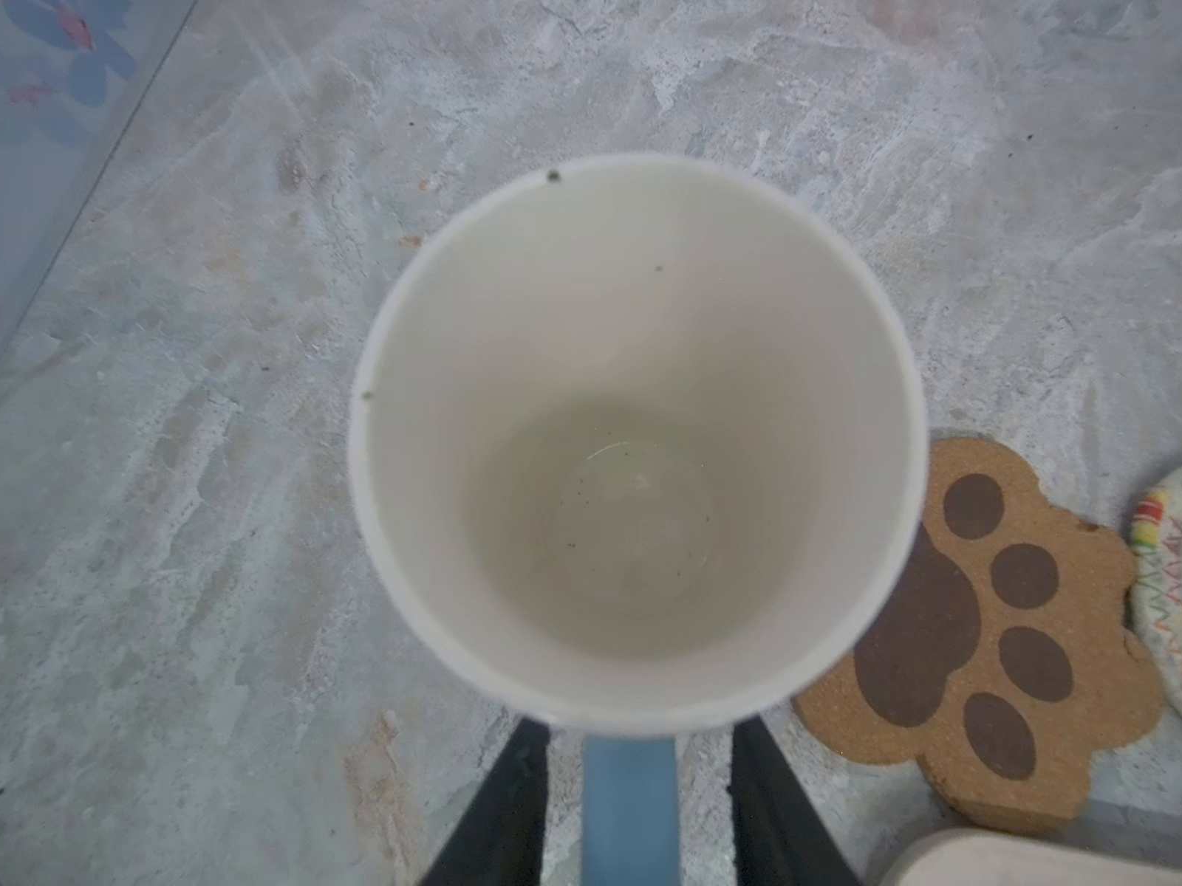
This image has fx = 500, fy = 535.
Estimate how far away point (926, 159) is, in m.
0.23
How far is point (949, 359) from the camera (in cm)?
20.2
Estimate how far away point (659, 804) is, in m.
0.07
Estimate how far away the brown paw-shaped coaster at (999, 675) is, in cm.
16.5
